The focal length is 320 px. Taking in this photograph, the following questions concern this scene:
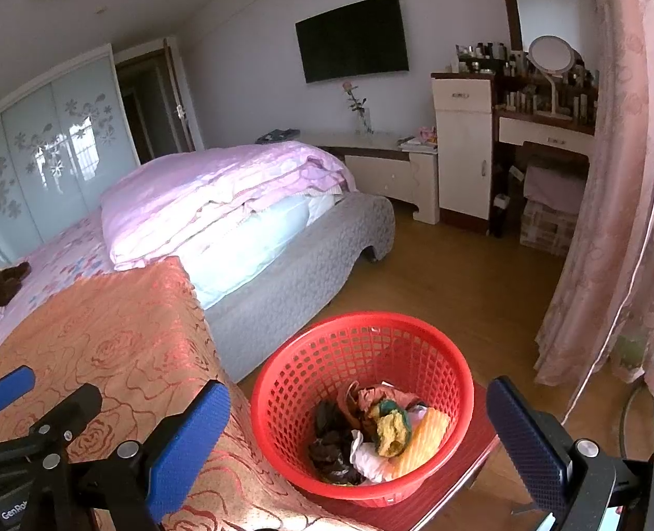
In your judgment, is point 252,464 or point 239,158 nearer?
point 252,464

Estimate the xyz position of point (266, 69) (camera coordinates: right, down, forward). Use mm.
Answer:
(-588, -1803, 2501)

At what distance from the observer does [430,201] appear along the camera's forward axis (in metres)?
1.595

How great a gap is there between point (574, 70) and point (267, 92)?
8.278 feet

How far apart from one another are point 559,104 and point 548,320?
1070mm

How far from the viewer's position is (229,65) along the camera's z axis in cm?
285.1

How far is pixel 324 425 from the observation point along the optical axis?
342 millimetres

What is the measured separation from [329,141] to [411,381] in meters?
1.977

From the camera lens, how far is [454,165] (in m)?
1.390

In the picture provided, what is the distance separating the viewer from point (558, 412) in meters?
0.643

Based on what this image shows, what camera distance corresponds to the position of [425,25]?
138.9 centimetres

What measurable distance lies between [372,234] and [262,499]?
1.185 metres

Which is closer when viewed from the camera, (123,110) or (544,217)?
(544,217)

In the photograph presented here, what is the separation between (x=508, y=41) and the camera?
113.4 centimetres

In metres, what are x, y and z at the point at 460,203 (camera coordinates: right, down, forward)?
(0.659, -0.324, 1.485)

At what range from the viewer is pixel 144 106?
136.75 inches

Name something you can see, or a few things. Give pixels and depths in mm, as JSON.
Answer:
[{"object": "small red stool", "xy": [476, 447], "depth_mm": 345}, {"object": "red basket", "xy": [309, 369], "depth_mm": 358}, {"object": "trash", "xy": [377, 436], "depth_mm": 268}, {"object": "wooden floor", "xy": [444, 286], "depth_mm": 1210}]

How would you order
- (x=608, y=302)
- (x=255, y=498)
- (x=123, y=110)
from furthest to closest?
(x=123, y=110)
(x=608, y=302)
(x=255, y=498)
